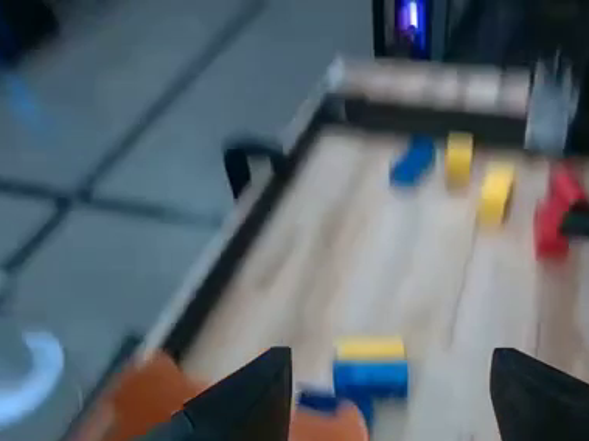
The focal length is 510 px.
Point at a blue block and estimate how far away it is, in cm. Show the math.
Position in the image: (367, 379)
Endpoints: (333, 379), (407, 379)
Size in pixels = 407 - 333 = 74 px
Real size ≈ 6.4 cm
Distance from the camera = focal length · real size / size in pixels = 510 · 6.4 / 74 = 44.1 cm
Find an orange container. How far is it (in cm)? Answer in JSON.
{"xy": [153, 388], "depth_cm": 41.0}
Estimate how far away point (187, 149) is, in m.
2.211
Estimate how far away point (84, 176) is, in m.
2.154
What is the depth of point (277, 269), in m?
0.561
